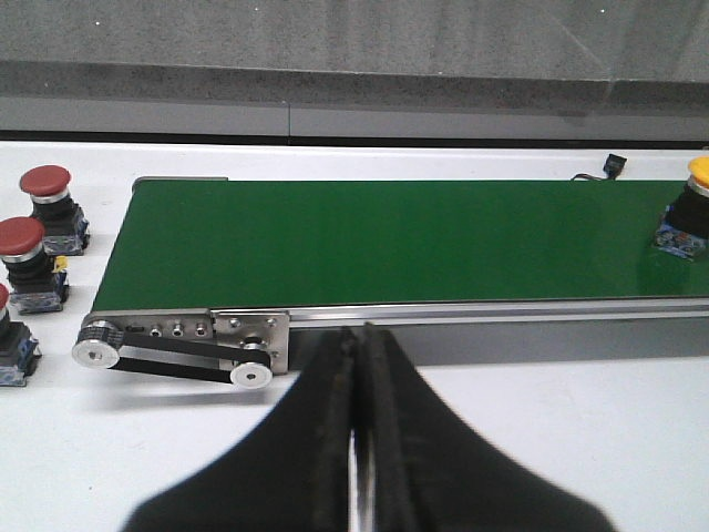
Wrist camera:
Between the surface at (267, 43) and the surface at (325, 119), how far is it?
1: 0.194m 2: 0.109m

2

The surface at (404, 195) from the surface at (493, 182), distance?
1: 0.041m 2: 0.087m

2

Is the camera more than 0.97m away from the surface at (291, 84)?
1: No 2: Yes

1

which one closer to camera, the surface at (224, 297) or the surface at (325, 119)?
1: the surface at (325, 119) 2: the surface at (224, 297)

2

Give me the depth of the surface at (225, 316).
1: 0.360m 2: 0.251m 3: 0.175m 4: 0.122m

1

Which object, the surface at (267, 43) or the surface at (404, 195), has more distance to the camera?
1: the surface at (404, 195) 2: the surface at (267, 43)

2

